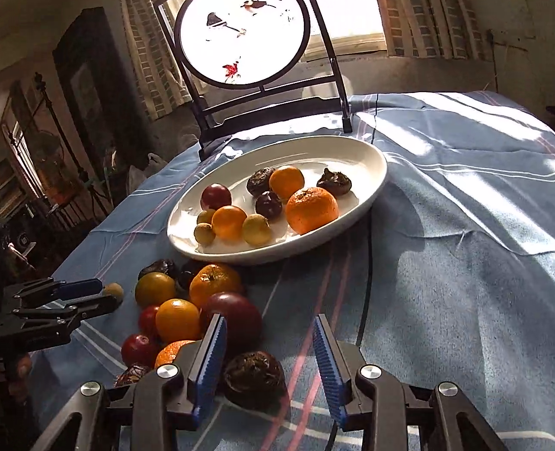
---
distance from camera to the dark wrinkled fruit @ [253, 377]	4.9 inches
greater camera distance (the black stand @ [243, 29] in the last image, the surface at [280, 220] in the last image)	the black stand @ [243, 29] in the last image
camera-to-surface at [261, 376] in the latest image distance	5.0 inches
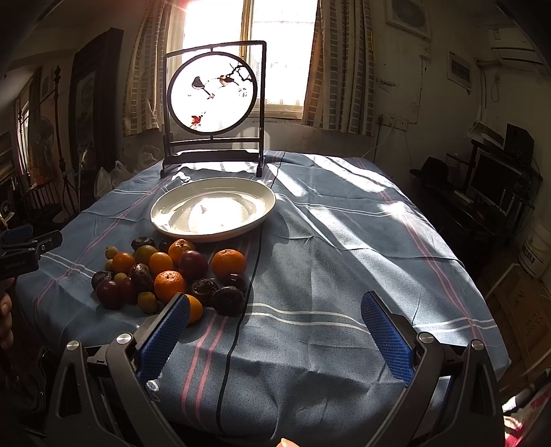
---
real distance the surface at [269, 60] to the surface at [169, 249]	54.2 inches
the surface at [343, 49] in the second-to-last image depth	38.9 inches
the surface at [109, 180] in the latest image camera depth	41.7 inches
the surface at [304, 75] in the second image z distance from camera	42.4 inches
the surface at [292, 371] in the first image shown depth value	5.6 inches
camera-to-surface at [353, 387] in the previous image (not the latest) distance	2.8 inches
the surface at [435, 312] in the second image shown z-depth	8.5 inches
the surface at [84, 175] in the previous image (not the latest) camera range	71.1 inches
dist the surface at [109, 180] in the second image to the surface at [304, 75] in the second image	57.6 inches
